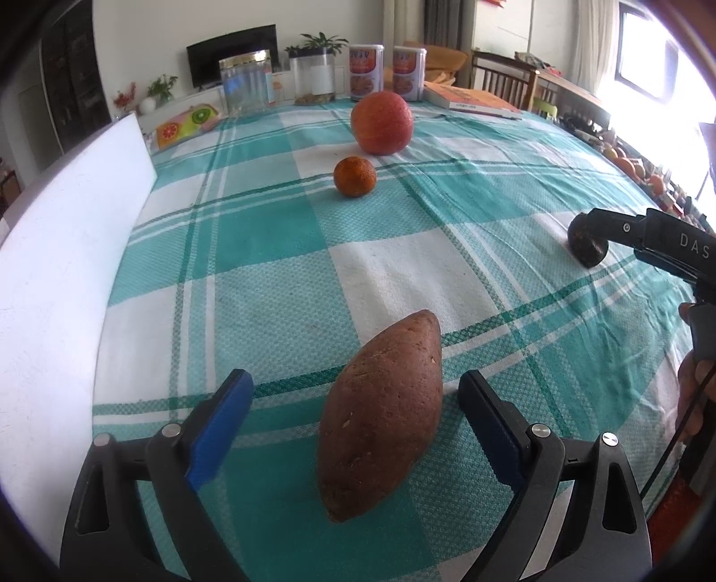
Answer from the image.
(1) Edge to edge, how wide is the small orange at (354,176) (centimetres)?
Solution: 3
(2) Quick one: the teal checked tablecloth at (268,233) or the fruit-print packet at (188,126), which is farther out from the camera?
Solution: fruit-print packet
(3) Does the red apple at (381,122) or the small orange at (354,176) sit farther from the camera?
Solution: red apple
